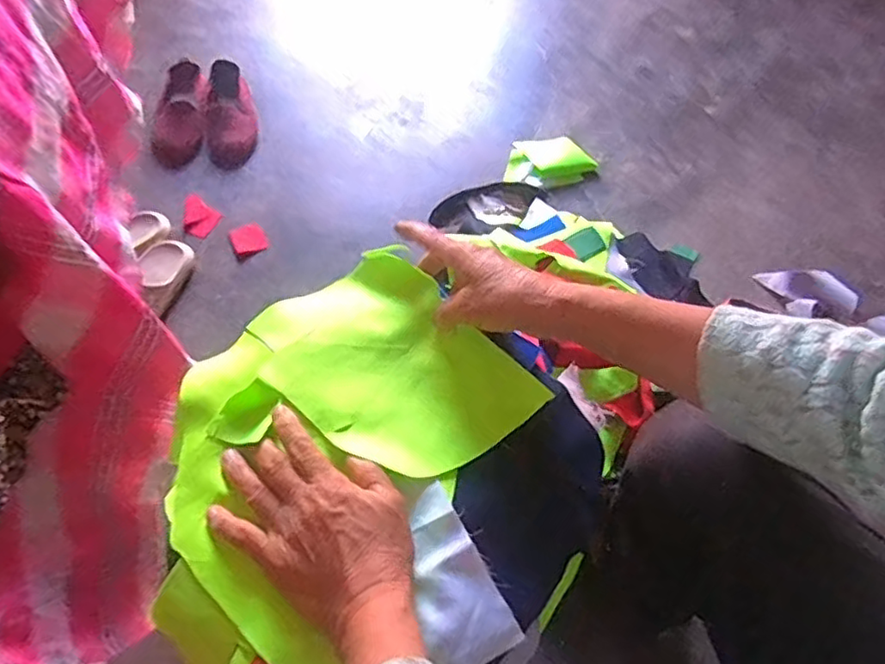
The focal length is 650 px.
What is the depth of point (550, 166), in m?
1.17
